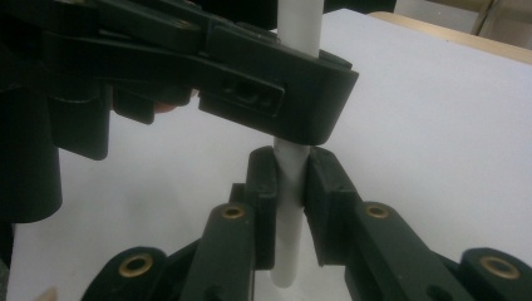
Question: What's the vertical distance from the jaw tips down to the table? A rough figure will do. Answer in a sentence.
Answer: I'd estimate 8 centimetres.

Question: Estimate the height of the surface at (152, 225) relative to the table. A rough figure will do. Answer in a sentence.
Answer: Its height is 0 centimetres.

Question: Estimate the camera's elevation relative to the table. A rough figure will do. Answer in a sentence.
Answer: The camera is at 16 centimetres.

